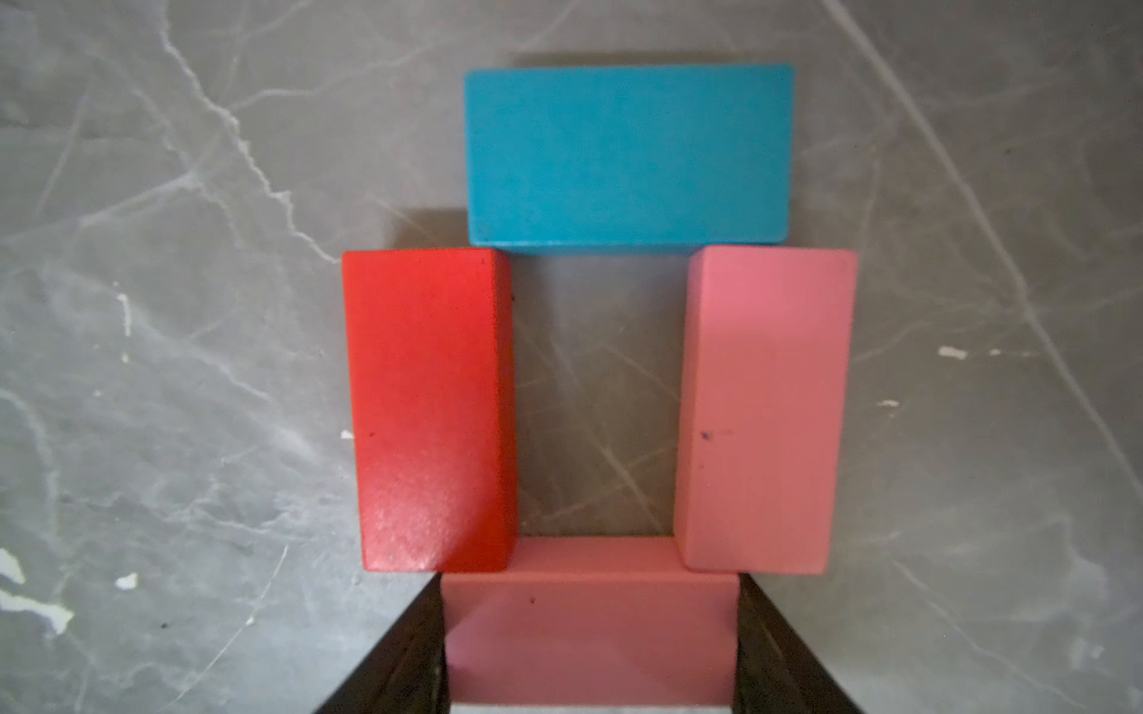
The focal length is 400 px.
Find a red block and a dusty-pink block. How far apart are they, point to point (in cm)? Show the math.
Red block: at (430, 408), depth ≈ 7.7 cm
Dusty-pink block: at (587, 624), depth ≈ 8.0 cm
Offset across the image ≈ 5.0 cm
Depth offset = 8.0 - 7.7 = 0.3 cm
Distance = sqrt(offset across the image^2 + depth offset^2) = sqrt(5.0^2 + 0.3^2) = 5.0 cm
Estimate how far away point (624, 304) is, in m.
0.089
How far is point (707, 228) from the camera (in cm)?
7.3
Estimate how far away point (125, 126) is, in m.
0.087
